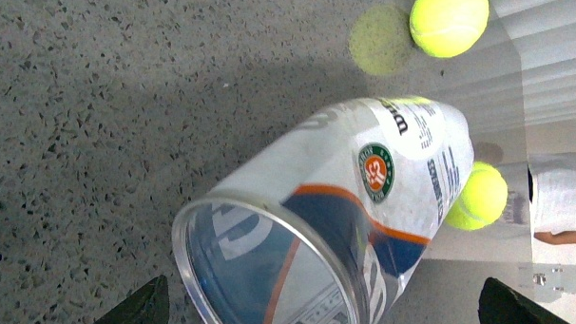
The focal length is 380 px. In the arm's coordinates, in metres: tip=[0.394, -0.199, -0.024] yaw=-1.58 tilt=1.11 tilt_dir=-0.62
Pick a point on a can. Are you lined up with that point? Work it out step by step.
Can: at (393, 169)
Going straight down, the gripper lands at: (171, 302)
Offset right in the picture ≈ 0.057 m
Offset up in the picture ≈ 0.057 m
Picture right, in the arm's axes = (cos(yaw), sin(yaw)) = (cos(-1.58), sin(-1.58)) = (-0.009, -1.000)
Picture up, in the arm's axes = (-sin(yaw), cos(yaw)) = (1.000, -0.009)
Move = offset right × picture right + offset up × picture up = 0.057 × (-0.009, -1.000) + 0.057 × (1.000, -0.009) = (0.056, -0.058) m
New position = tip + move = (0.394, -0.199) + (0.056, -0.058) = (0.450, -0.257) m
Distance to move = √(0.056² + (-0.058)²) = 0.081 m
Lined up (within 0.02 m)? 0.081 ≥ 0.02, so no
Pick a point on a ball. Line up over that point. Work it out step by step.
Ball: at (450, 13)
Going straight down, the gripper lands at: (171, 302)
Offset right in the picture ≈ 0.198 m
Offset up in the picture ≈ 0.251 m
Picture right, in the arm's axes = (cos(yaw), sin(yaw)) = (cos(-1.58), sin(-1.58)) = (-0.009, -1.000)
Picture up, in the arm's axes = (-sin(yaw), cos(yaw)) = (1.000, -0.009)
Move = offset right × picture right + offset up × picture up = 0.198 × (-0.009, -1.000) + 0.251 × (1.000, -0.009) = (0.249, -0.200) m
New position = tip + move = (0.394, -0.199) + (0.249, -0.200) = (0.643, -0.399) m
Distance to move = √(0.249² + (-0.200)²) = 0.319 m
Already lined up (within 0.02 m)? 0.319 ≥ 0.02, so no
